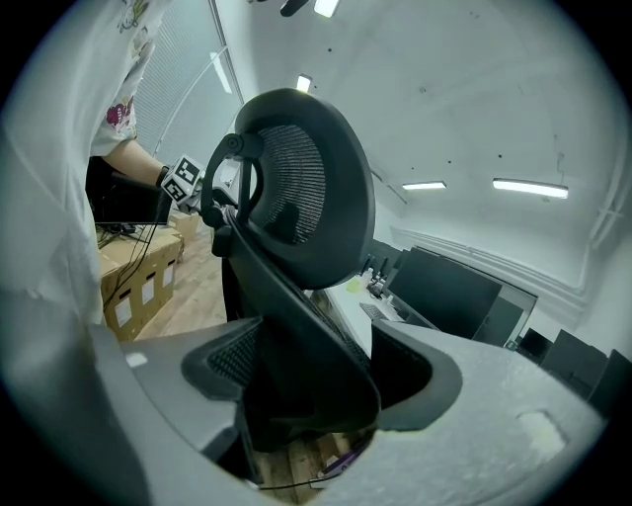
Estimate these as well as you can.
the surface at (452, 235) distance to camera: 8.4 ft
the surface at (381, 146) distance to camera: 9.3 ft
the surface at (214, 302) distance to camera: 3.9 ft
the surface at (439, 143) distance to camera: 5.9 ft
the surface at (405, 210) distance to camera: 13.8 ft
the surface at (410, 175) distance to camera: 10.5 ft
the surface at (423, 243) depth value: 11.0 ft
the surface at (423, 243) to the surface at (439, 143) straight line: 7.7 ft
